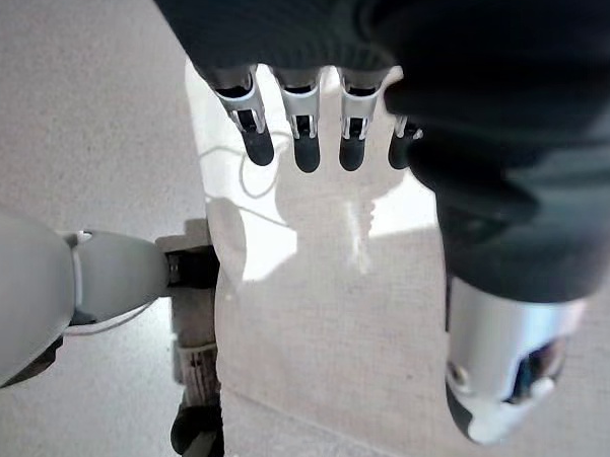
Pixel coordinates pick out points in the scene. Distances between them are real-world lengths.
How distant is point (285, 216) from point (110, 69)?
1.739 ft

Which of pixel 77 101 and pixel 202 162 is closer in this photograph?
pixel 202 162

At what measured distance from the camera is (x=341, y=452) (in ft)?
0.800

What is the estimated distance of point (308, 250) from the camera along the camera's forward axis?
0.284 m

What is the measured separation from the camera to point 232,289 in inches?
12.59

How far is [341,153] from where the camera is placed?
0.629 ft

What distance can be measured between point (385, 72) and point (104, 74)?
66.1 centimetres

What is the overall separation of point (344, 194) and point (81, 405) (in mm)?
598

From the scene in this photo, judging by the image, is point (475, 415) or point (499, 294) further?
point (475, 415)

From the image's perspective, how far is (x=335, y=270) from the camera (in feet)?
0.872

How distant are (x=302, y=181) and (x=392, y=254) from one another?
0.111 meters

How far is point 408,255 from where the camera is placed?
231 mm

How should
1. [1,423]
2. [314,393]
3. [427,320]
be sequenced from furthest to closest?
1. [1,423]
2. [314,393]
3. [427,320]

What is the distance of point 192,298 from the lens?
58.1 cm

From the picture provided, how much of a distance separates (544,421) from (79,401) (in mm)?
668

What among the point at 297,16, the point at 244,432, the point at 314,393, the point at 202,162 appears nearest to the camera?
the point at 297,16

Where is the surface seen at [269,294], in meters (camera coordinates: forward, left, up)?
(0.293, 0.033, -0.062)

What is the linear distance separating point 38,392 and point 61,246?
474 millimetres

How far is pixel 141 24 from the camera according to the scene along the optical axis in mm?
618

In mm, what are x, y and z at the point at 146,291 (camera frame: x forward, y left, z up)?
(380, 189, -76)

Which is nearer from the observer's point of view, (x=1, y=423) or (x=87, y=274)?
(x=87, y=274)

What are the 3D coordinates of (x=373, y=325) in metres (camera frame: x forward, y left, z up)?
(0.237, -0.052, -0.075)

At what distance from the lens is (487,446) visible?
0.587ft
